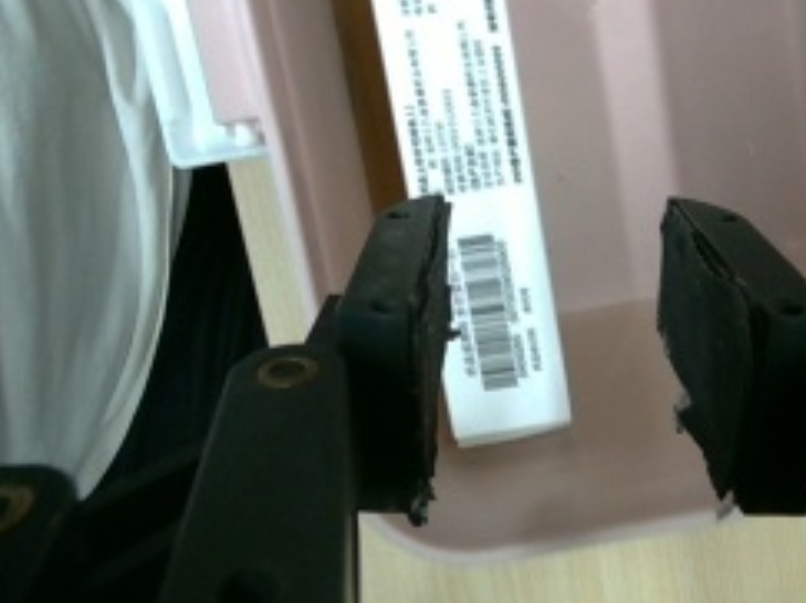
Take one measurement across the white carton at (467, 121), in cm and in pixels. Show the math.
Real size ≈ 2.8 cm
Opposite edges: (395, 135), (522, 112)
Apparent size = sqrt((522 - 395)^2 + (135 - 112)^2) = 129 px
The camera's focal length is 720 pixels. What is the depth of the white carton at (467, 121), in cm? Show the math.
Depth = focal length * real size / apparent size = 720 * 2.8 / 129 = 15.6 cm
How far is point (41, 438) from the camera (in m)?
0.29
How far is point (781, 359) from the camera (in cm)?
7.3
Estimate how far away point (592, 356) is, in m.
0.22
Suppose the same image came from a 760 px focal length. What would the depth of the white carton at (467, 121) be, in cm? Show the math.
Depth = focal length * real size / apparent size = 760 * 2.8 / 129 = 16.5 cm
